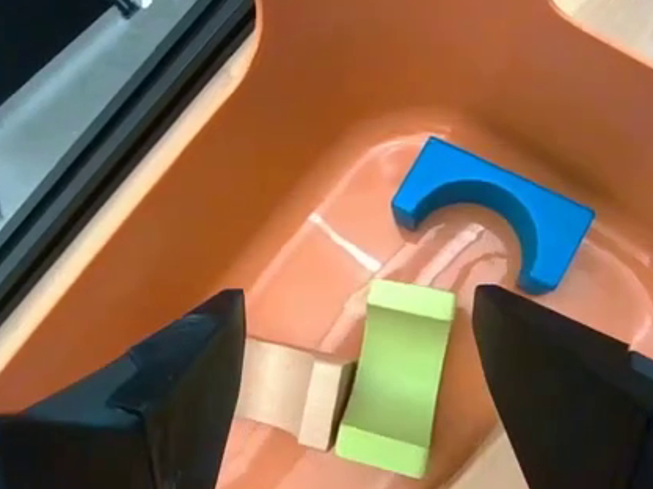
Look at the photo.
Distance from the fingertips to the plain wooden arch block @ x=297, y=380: 8.0 cm.
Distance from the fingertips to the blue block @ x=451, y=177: 8.3 cm.
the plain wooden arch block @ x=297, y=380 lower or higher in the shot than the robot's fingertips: Lower.
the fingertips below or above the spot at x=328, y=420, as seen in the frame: Above.
